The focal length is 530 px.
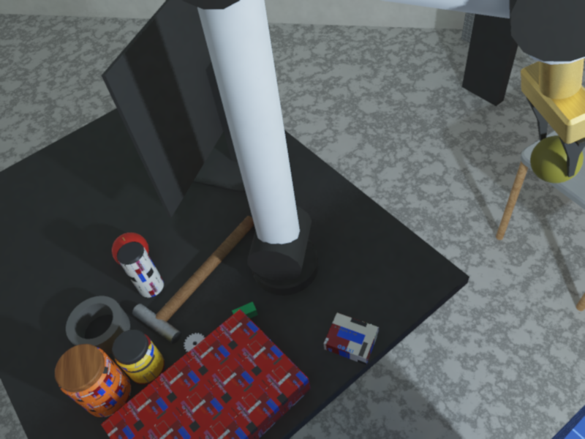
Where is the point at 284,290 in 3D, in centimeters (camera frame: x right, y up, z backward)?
(-1.7, -13.9, -105.1)

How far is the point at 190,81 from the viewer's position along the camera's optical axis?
104.7 centimetres

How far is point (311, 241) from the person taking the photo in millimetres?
1145

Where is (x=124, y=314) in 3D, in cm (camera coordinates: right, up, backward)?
(-33.1, -18.8, -105.1)

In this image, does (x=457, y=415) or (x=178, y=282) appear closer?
(x=178, y=282)

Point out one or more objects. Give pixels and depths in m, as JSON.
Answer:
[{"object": "box", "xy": [216, 390], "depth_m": 0.914}, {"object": "jar", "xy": [92, 380], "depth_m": 0.862}, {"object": "can", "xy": [140, 268], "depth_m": 1.021}]

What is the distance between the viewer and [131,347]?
0.922 metres

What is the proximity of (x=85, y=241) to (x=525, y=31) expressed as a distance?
1018mm

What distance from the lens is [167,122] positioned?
3.277 feet

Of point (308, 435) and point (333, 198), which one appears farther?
point (308, 435)

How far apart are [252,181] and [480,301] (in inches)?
53.83

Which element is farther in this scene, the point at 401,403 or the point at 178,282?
the point at 401,403

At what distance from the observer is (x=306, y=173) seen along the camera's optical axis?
4.163 ft

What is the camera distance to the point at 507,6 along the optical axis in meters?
0.514

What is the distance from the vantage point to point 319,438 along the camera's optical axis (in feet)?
5.588

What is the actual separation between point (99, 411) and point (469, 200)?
172.5 centimetres

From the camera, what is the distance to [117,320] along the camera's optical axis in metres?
1.023

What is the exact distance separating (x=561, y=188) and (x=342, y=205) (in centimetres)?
84.9
